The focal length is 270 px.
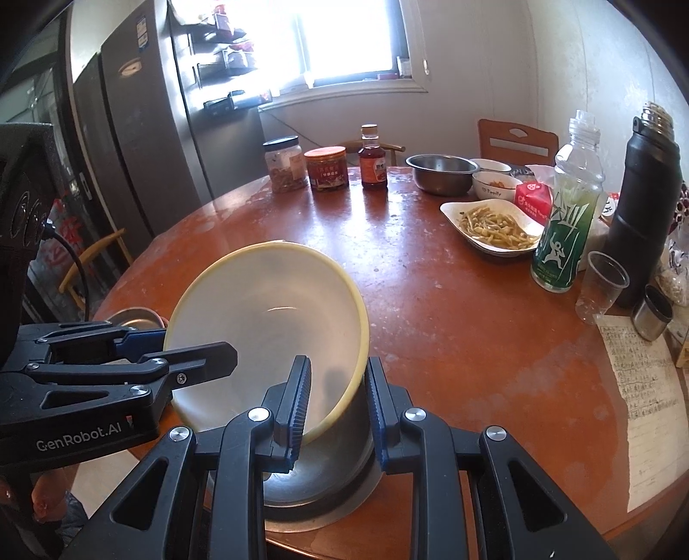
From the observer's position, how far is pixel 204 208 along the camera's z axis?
0.683 m

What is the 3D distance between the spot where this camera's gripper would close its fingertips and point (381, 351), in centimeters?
13.4

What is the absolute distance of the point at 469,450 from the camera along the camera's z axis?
63 millimetres

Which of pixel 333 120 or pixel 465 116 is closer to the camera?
pixel 465 116

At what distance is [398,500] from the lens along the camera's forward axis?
0.490 feet

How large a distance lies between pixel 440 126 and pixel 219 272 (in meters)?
1.405

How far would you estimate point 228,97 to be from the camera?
801mm

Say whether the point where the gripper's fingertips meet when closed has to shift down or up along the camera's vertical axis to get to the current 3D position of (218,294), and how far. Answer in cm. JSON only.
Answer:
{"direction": "up", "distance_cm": 3.7}

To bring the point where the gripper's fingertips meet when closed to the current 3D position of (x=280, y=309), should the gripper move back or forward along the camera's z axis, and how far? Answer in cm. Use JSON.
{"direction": "forward", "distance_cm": 3.0}

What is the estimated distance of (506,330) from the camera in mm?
247

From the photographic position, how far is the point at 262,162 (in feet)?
4.373

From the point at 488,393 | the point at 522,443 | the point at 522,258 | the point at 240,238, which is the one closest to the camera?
the point at 522,443

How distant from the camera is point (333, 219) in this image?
0.484 m

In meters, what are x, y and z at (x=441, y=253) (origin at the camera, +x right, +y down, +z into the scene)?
(0.147, -0.059, 0.362)

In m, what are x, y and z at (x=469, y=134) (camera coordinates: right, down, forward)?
(0.669, -0.832, 1.076)

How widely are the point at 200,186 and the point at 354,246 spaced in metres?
0.886

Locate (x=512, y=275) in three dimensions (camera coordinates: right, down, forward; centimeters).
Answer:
(23.6, -2.7, 30.8)

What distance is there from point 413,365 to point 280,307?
14.4cm

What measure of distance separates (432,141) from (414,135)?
98 millimetres

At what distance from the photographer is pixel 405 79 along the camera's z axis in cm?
97.4

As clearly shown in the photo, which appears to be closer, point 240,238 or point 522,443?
point 522,443

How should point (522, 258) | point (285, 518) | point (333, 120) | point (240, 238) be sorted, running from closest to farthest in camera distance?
1. point (285, 518)
2. point (522, 258)
3. point (240, 238)
4. point (333, 120)

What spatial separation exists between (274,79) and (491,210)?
1430mm

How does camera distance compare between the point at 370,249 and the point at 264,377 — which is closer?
the point at 264,377

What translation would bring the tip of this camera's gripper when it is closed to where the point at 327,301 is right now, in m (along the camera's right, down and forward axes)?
(-0.008, -0.033, 0.015)

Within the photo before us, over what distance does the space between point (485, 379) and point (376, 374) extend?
0.168m

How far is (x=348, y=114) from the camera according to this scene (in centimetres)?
117.3
